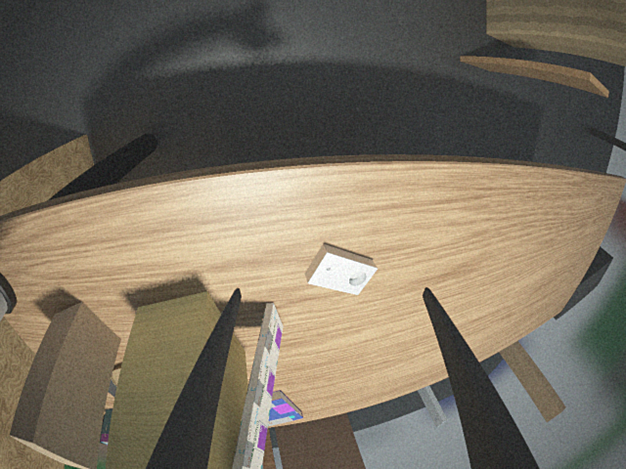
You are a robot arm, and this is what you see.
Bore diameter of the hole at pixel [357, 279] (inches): 0.9 in
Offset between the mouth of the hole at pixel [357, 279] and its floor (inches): 0.5 in
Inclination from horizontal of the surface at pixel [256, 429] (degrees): 74 degrees
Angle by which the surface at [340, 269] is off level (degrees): 0 degrees
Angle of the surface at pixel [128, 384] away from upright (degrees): 0 degrees
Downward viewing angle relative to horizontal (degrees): 55 degrees
